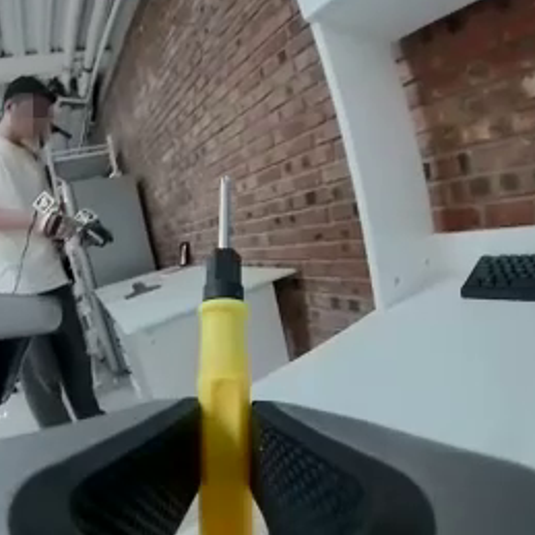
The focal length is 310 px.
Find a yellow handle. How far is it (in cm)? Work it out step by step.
Pixel: (222, 405)
Opposite edges: (199, 379), (250, 379)
Size in the image = 250 − 199 = 51 px
Actual size ≈ 1.9 cm
Depth = focal length × actual size / size in the image = 310 × 1.9 / 51 = 11.5 cm
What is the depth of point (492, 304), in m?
0.38
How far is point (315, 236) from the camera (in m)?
1.01
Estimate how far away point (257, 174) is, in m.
1.18
